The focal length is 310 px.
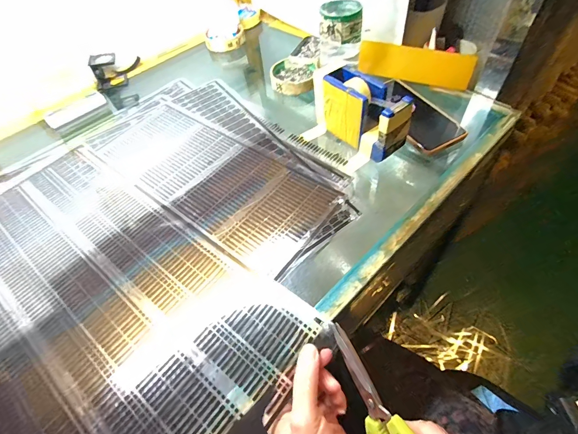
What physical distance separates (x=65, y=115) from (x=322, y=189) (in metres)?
0.485

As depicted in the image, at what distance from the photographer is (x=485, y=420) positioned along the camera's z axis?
15.99 inches

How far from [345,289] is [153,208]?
26.5 cm

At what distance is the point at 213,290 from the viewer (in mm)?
338

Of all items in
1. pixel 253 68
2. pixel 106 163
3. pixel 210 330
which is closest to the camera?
pixel 210 330

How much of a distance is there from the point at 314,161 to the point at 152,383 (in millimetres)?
315

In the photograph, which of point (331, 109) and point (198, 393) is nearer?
point (198, 393)

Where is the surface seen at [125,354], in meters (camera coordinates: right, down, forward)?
(-0.158, 0.133, 0.309)

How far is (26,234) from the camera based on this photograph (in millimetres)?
415

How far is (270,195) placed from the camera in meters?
0.408

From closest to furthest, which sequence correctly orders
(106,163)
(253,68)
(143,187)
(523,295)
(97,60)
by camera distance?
(143,187)
(106,163)
(97,60)
(253,68)
(523,295)

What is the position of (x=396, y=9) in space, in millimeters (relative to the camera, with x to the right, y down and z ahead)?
(168, -322, 487)

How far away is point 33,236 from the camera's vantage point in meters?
0.412

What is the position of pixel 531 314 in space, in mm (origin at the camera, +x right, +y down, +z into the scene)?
(799, 321, 991)

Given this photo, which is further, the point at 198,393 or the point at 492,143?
the point at 492,143

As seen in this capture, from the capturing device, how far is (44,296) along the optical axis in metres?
0.354

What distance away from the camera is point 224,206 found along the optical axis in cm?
40.9

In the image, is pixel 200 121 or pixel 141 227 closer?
pixel 141 227

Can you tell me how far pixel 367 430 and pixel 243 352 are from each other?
127mm

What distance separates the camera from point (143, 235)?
39.2cm

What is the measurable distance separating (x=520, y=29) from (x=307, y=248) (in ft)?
1.328

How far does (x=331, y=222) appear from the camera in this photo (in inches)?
14.66

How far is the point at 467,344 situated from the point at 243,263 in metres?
0.974
